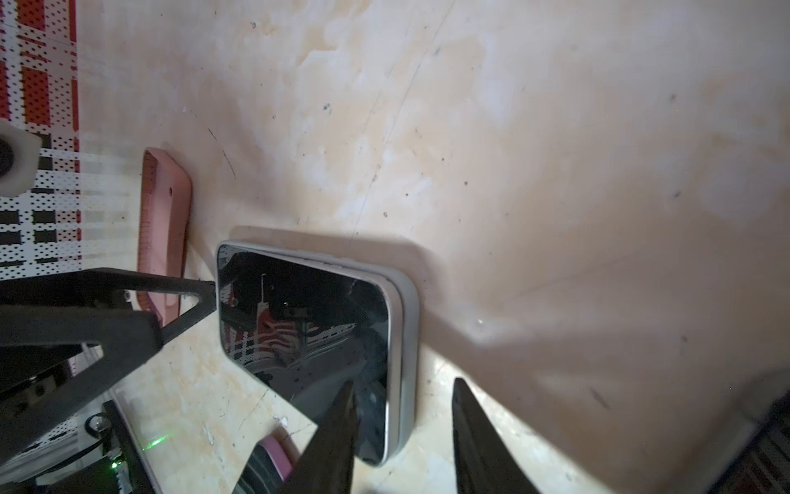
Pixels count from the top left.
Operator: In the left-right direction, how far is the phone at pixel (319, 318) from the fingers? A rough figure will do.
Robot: left by 3 centimetres
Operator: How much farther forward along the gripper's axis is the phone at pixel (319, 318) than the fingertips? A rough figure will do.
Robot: roughly 3 centimetres
